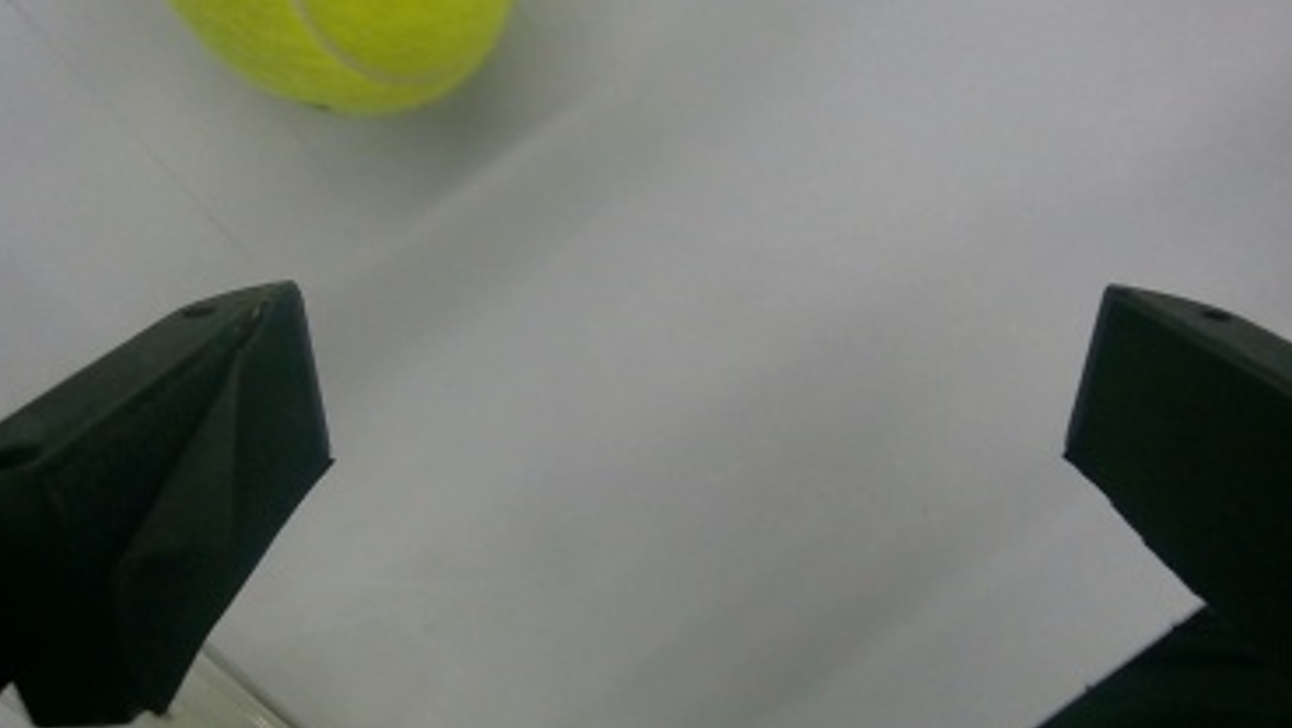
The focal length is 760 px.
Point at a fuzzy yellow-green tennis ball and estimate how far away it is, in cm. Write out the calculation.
Pixel: (351, 19)
Opposite edges: (190, 24), (502, 24)
Span in the image = 502 - 190 = 312 px
Actual span ≈ 5.3 cm
Depth = focal length · actual span / span in the image = 760 · 5.3 / 312 = 12.9 cm
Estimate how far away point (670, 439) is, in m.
0.217
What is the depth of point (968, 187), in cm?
21.3
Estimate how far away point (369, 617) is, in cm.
21.4
